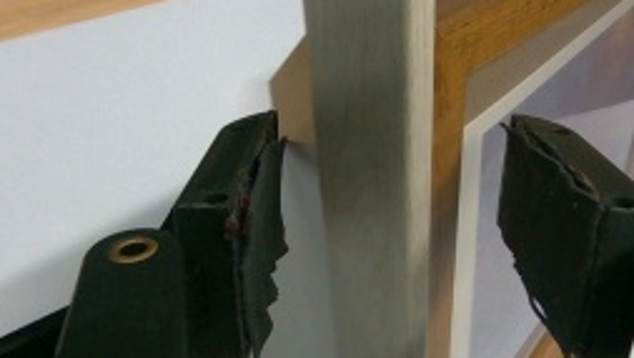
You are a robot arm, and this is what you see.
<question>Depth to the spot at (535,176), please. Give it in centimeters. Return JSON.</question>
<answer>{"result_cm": 8.5}</answer>
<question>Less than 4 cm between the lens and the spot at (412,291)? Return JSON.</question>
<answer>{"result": false}</answer>
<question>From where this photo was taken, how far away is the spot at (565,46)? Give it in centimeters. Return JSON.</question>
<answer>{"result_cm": 12.8}</answer>
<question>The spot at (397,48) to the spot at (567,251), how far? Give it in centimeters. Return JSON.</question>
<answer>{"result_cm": 3.8}</answer>
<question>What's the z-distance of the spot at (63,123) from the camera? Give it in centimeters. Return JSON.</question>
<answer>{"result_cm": 27.1}</answer>
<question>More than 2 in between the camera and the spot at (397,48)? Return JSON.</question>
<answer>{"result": true}</answer>
